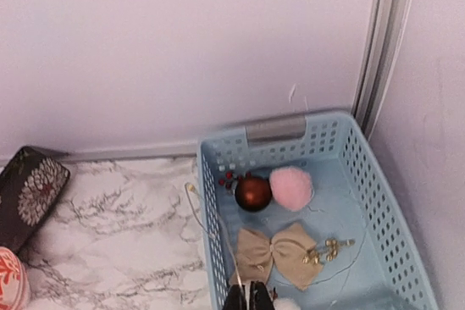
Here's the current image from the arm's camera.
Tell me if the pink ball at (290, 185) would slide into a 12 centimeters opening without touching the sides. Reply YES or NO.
YES
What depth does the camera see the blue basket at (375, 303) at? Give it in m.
around 0.291 meters
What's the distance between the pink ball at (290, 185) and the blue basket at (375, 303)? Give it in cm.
around 18.4 centimeters
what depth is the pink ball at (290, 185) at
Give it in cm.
around 36.1 centimeters
